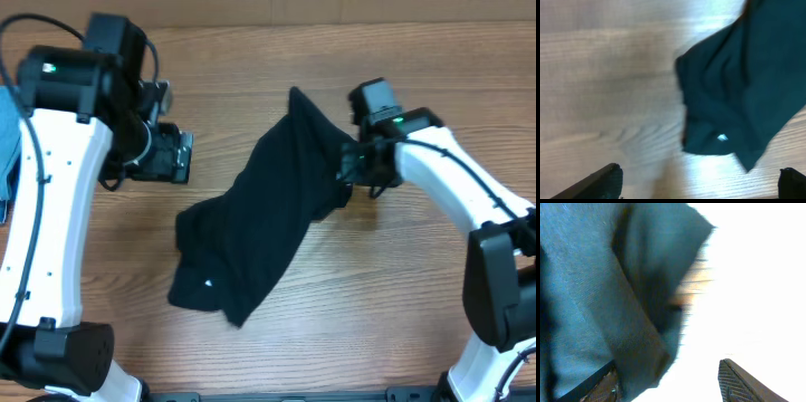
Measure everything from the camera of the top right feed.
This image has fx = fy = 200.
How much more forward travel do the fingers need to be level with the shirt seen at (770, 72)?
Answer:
approx. 23.6 cm
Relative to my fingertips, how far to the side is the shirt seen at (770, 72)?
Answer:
right: 10.7 cm
